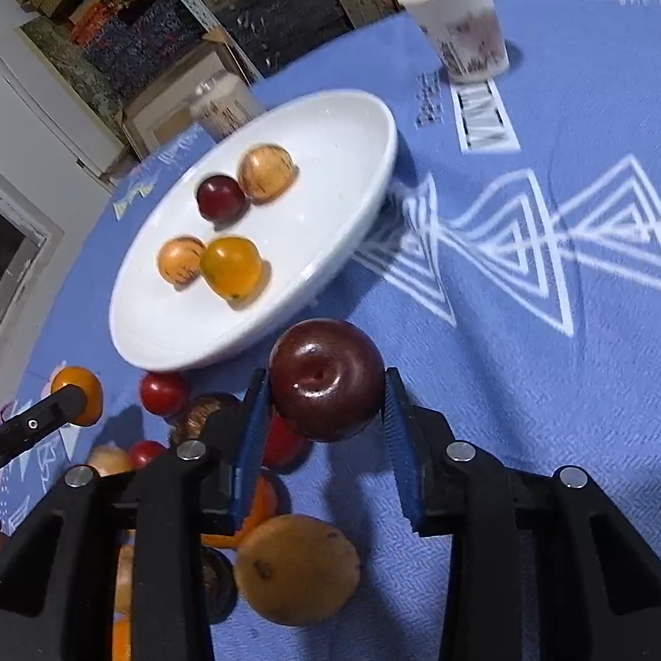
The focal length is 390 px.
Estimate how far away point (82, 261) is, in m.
0.545
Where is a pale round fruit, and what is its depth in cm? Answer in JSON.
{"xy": [268, 170], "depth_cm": 26.9}
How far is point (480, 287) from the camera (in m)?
0.149
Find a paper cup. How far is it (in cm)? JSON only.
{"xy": [451, 4], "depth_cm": 20.0}
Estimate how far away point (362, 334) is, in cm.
12.0
